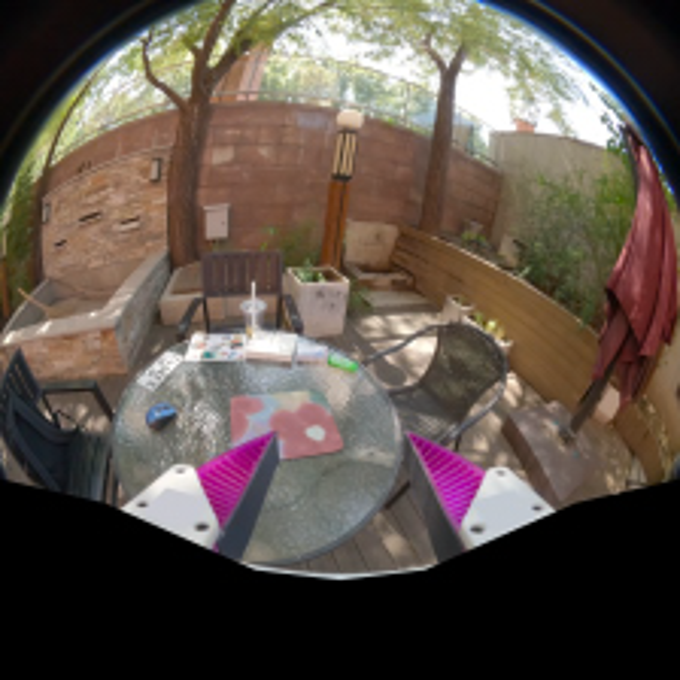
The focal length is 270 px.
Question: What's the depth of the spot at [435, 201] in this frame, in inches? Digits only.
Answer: 122

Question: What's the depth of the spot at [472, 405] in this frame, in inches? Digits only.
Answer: 43

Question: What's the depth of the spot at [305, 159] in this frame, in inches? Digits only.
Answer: 115

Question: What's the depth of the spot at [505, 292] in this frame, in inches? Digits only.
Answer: 90

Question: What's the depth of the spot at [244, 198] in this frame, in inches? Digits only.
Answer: 116

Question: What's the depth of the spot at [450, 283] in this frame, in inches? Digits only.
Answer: 118

